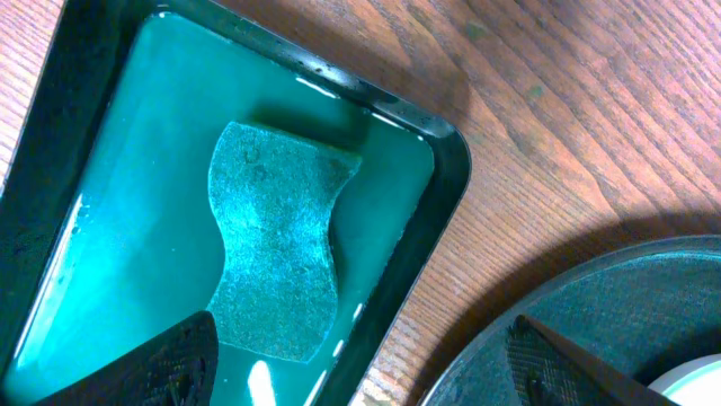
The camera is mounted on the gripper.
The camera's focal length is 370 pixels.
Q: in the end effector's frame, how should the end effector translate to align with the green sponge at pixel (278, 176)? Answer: The gripper is lined up with the green sponge once it moves 3.9 cm left and 0.6 cm up.
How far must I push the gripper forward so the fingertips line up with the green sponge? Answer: The green sponge lies ahead of the gripper tips, along the gripper axis, by 9.3 cm.
